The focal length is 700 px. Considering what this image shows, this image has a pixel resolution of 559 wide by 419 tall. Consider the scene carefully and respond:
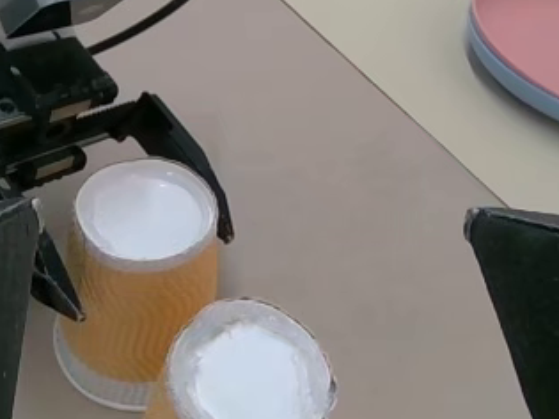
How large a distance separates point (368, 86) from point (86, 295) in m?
0.286

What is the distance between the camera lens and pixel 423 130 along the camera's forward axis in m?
0.459

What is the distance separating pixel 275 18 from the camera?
0.524m

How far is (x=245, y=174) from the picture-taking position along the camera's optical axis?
0.395 m

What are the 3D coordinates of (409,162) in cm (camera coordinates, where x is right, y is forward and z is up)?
(7.7, 43.3, 2.9)

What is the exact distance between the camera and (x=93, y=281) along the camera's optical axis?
249 millimetres

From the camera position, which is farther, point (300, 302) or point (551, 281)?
point (300, 302)

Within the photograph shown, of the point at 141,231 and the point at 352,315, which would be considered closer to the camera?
the point at 141,231

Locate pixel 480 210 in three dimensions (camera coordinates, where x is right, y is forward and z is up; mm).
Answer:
(28, 103, 0)

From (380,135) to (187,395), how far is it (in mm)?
279

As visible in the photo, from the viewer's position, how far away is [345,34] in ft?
1.724

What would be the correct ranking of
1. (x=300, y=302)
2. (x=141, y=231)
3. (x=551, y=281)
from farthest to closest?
(x=300, y=302) → (x=141, y=231) → (x=551, y=281)

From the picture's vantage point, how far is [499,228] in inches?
3.81

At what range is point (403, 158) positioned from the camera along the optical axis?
0.435 metres

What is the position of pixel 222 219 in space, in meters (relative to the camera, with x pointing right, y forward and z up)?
(-0.024, 0.297, -0.004)

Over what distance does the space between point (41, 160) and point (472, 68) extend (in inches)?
13.69

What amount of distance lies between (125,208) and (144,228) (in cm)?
1.0

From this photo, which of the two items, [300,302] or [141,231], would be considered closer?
[141,231]

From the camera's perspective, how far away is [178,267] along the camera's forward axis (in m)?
0.245

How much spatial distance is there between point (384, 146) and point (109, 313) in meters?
0.237

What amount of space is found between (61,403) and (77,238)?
7.4cm

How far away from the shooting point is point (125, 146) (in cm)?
38.9

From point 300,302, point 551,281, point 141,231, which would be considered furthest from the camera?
point 300,302
